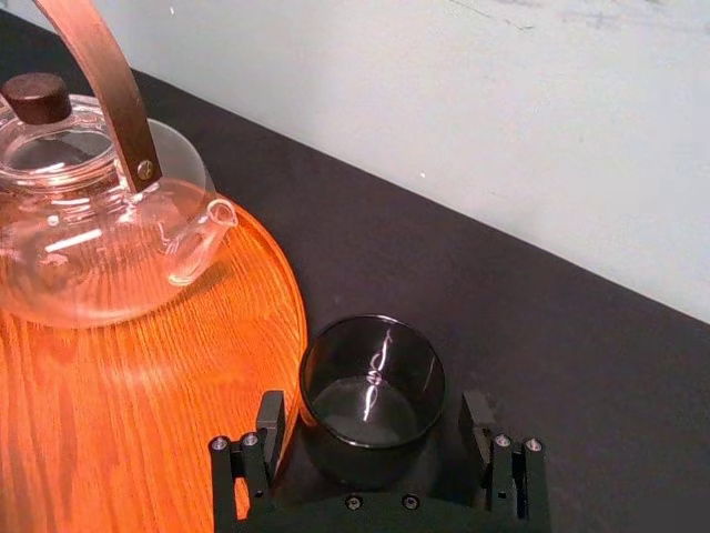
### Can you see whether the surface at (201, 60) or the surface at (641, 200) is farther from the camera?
the surface at (201, 60)

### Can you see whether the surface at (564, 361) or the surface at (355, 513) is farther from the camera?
the surface at (564, 361)

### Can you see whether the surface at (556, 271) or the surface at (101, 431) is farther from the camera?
the surface at (556, 271)

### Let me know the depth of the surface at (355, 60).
about 345 mm

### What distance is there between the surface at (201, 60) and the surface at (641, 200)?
about 421 mm

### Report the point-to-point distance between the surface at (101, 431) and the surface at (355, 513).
about 161 mm

